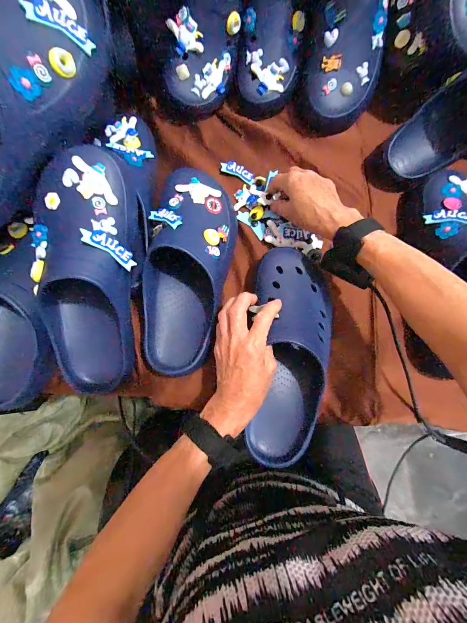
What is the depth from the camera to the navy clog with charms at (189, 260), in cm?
39.5
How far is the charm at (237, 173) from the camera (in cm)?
47.1
